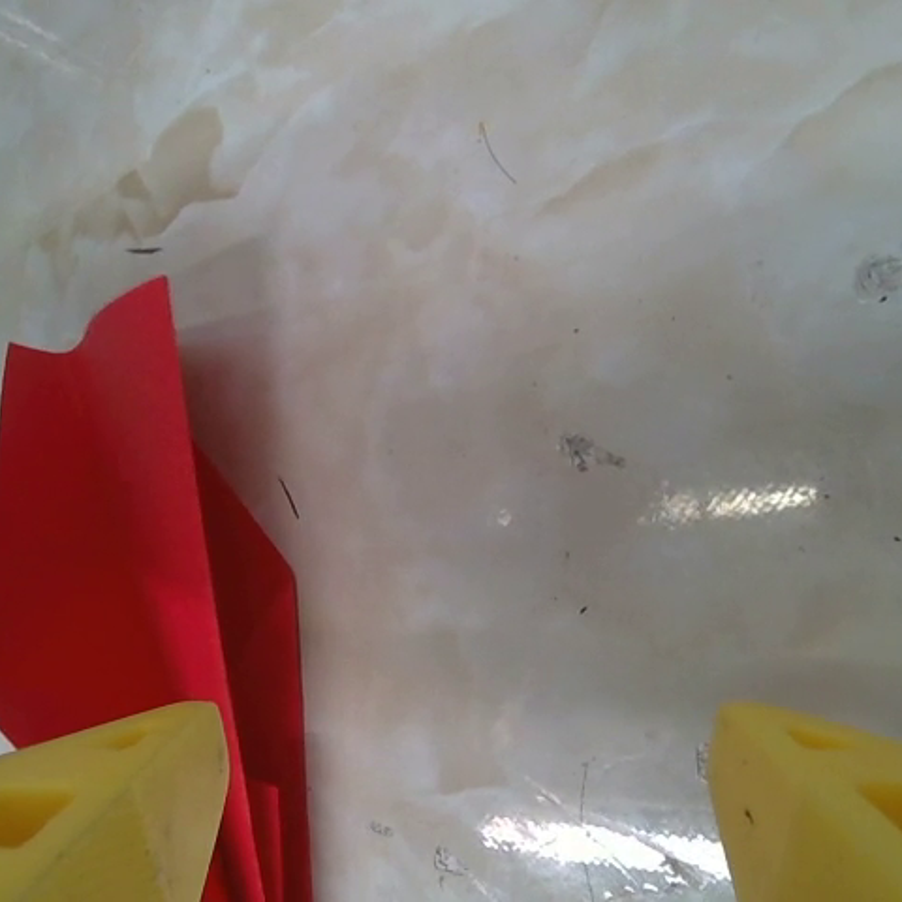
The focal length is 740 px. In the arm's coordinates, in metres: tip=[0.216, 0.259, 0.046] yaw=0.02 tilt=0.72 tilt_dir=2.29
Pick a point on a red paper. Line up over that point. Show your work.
Red paper: at (136, 592)
Where the gripper would land: (576, 680)
Offset right in the picture ≈ -0.098 m
Offset up in the picture ≈ 0.011 m
Picture right, in the arm's axes = (cos(yaw), sin(yaw)) = (cos(0.02), sin(0.02)) = (1.000, 0.020)
Picture up, in the arm's axes = (-sin(yaw), cos(yaw)) = (-0.020, 1.000)
Move = offset right × picture right + offset up × picture up = -0.098 × (1.000, 0.020) + 0.011 × (-0.020, 1.000) = (-0.098, 0.009) m
Goal = tip + move = (0.216, 0.259) + (-0.098, 0.009) = (0.118, 0.268) m
Distance to move = √((-0.098)² + 0.009²) = 0.098 m
Lined up already (within 0.02 m)? 0.098 ≥ 0.02, so no
